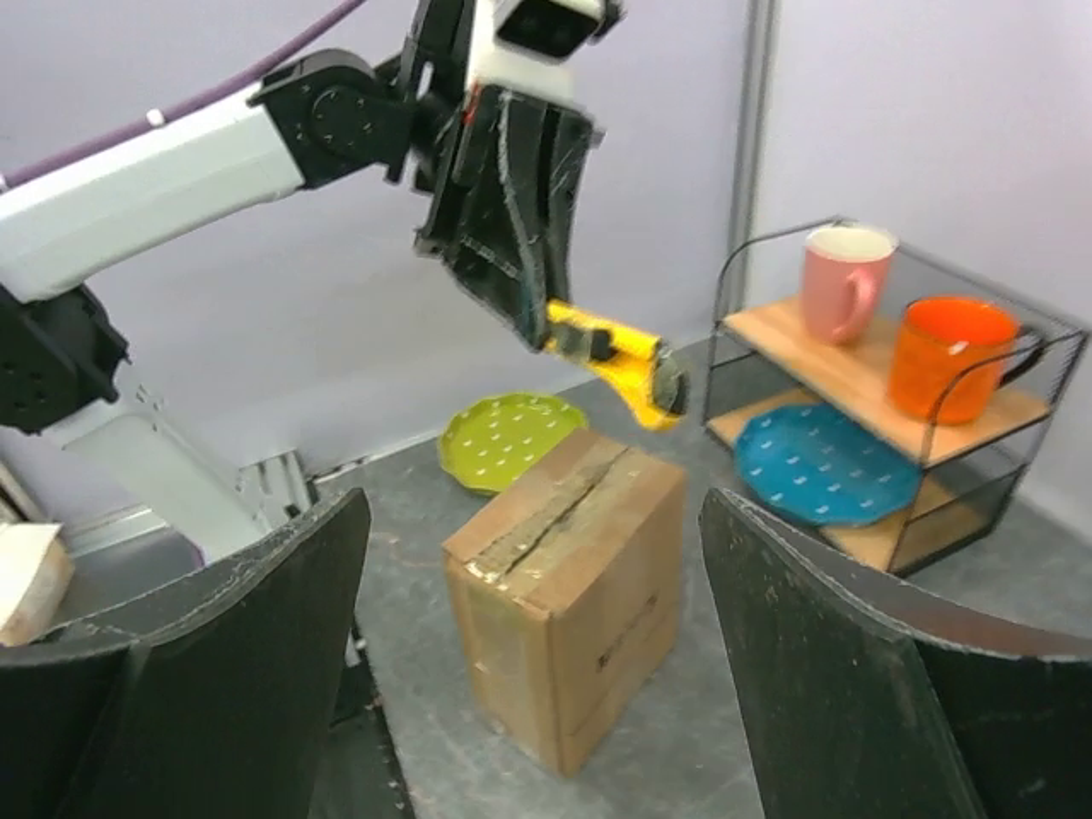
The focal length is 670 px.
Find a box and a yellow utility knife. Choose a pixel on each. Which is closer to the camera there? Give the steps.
Box: pixel (563, 570), depth ≈ 43.2 cm
Yellow utility knife: pixel (632, 359), depth ≈ 26.5 cm
Depths: 26.5 < 43.2
Closer: yellow utility knife
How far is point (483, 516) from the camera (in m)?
0.478
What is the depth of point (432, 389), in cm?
94.9
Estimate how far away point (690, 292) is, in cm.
107.0
